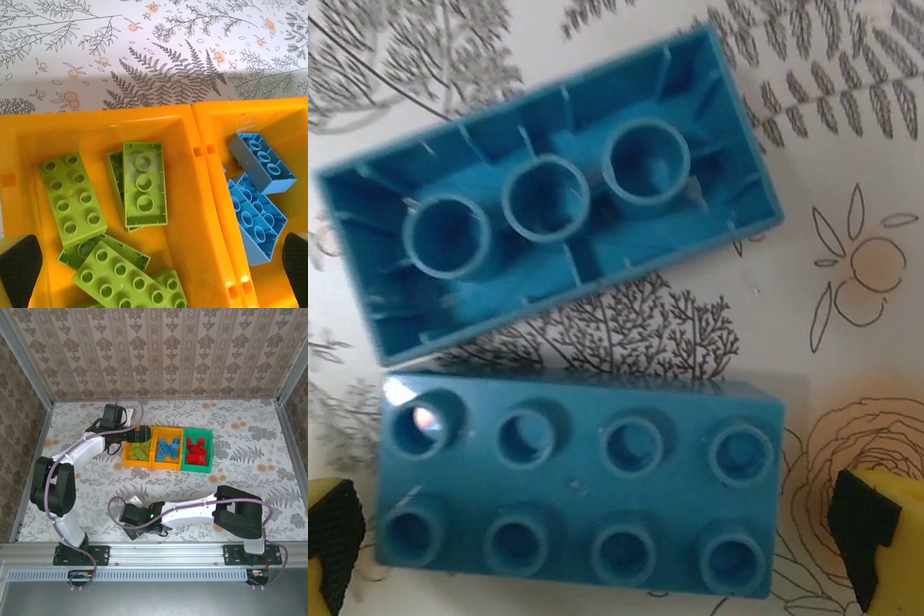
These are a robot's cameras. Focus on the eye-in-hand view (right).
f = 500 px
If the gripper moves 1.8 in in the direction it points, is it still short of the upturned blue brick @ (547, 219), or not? nope
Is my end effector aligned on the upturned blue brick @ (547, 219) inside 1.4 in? nope
